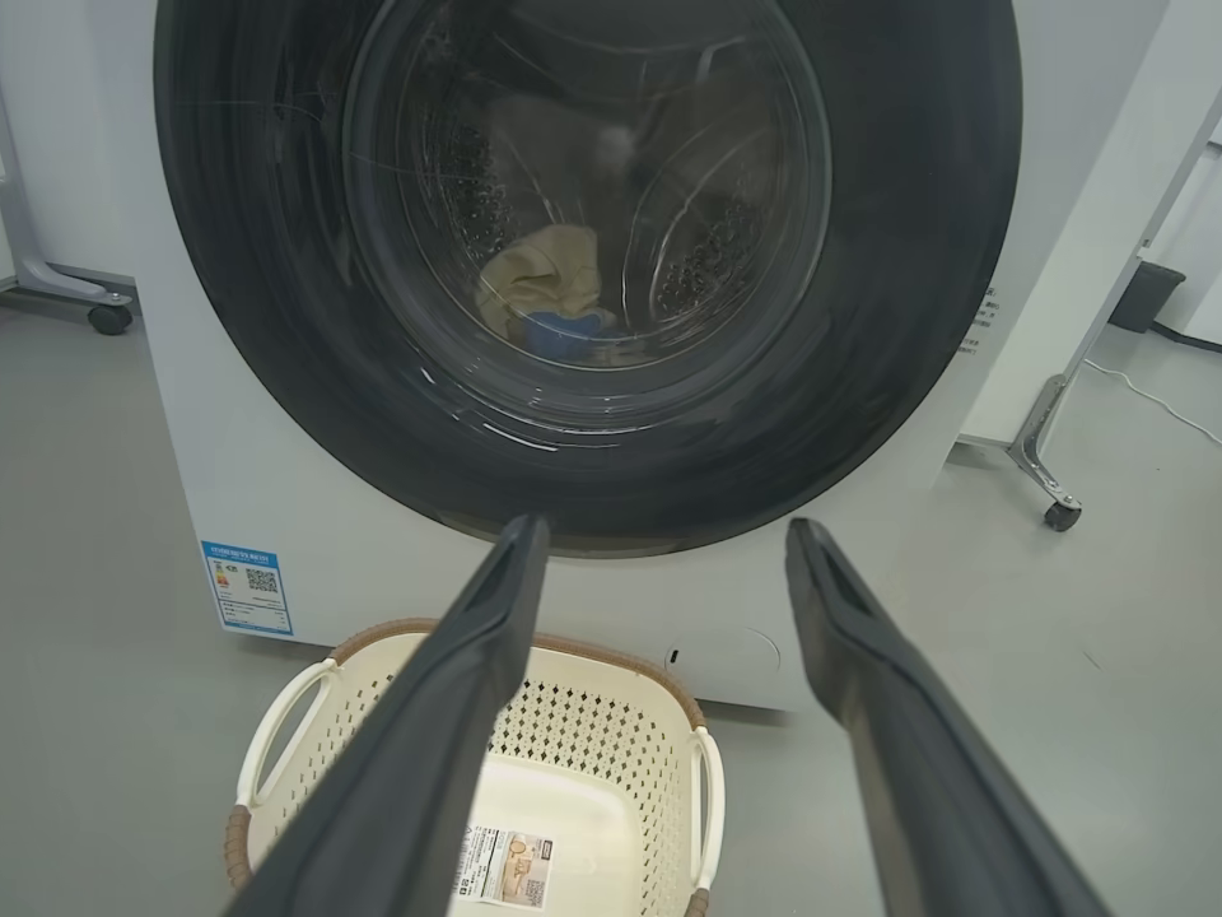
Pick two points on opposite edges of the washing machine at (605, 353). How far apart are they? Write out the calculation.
Physical size ≈ 53.7 cm
Endpoints: (152, 353), (957, 353)
Apparent size = 957 - 152 = 805 px
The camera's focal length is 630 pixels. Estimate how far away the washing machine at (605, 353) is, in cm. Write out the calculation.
Distance = focal length · physical size / apparent size = 630 · 53.7 / 805 = 42.0 cm
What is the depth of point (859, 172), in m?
0.35
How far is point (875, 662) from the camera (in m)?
0.07
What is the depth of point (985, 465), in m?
1.30
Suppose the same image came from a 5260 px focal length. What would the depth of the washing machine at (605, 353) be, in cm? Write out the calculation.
Distance = focal length · physical size / apparent size = 5260 · 53.7 / 805 = 350.9 cm
